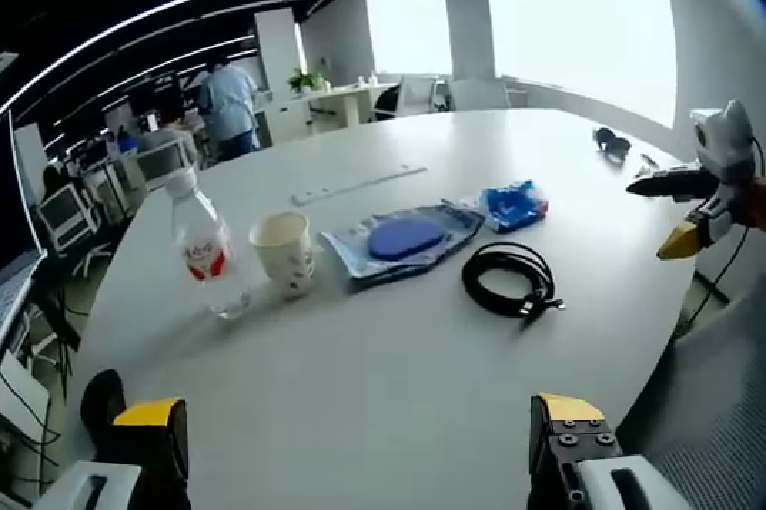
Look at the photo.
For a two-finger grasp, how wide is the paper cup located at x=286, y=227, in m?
0.057 metres
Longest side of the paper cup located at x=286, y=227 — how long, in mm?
101 millimetres
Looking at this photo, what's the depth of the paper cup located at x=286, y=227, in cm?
34.7 centimetres
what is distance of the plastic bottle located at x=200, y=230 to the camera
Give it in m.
0.269 metres
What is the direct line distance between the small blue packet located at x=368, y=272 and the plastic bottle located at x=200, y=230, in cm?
18.9 centimetres
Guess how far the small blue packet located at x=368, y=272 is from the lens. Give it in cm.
34.4 centimetres
